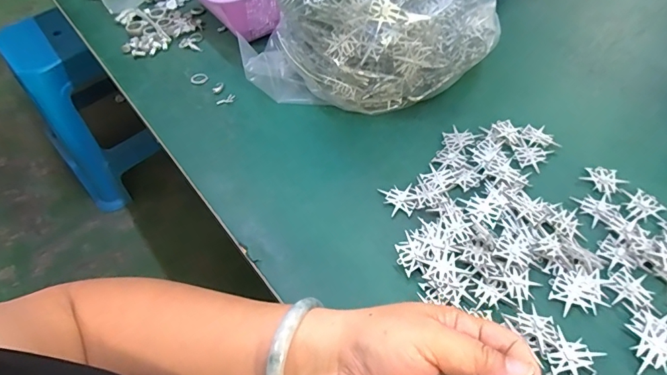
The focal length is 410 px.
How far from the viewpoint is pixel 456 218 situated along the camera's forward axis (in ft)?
1.184

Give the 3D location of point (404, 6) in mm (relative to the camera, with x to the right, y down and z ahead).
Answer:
(70, -178, 405)

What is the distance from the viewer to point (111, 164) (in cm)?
123.5

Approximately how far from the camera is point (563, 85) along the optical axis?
477 millimetres

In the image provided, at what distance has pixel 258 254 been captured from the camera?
1.188ft

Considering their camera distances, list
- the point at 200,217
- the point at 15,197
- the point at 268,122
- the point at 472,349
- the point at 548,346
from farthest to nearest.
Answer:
the point at 15,197
the point at 200,217
the point at 268,122
the point at 548,346
the point at 472,349

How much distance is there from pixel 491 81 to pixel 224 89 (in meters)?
0.322

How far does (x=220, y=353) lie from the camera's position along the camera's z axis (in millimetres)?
248

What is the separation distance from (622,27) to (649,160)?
242 millimetres

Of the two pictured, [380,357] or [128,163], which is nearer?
[380,357]

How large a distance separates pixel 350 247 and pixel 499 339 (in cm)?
15.5

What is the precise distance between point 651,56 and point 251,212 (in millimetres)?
508

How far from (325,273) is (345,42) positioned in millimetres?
216

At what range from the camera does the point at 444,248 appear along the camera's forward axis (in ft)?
1.112

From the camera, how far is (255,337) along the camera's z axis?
247 millimetres

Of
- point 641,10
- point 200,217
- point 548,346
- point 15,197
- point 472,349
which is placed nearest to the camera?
point 472,349

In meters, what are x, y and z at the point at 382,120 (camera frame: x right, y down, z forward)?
(0.055, -0.075, 0.464)

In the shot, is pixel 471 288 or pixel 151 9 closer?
pixel 471 288

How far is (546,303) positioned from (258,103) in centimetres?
35.8

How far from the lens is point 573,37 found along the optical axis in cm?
53.5

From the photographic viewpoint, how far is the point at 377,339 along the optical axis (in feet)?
0.710

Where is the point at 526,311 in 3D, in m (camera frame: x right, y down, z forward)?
(0.146, 0.094, 0.313)

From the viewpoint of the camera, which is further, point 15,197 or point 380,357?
point 15,197
